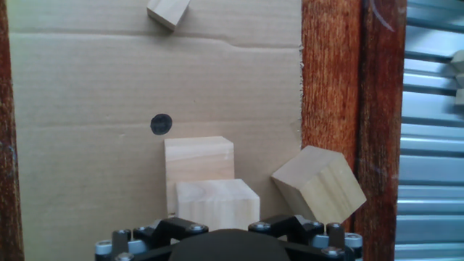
> Suppose a calibration error shifted a marker from the tiny wooden cube at pixel (315, 180) to the small block at pixel (218, 203). In which direction is the shift, right or left?
left
> Taking x as the pixel column, increasing rightward, which object would argmin over x return: the small block at pixel (218, 203) or the tiny wooden cube at pixel (315, 180)?
the small block
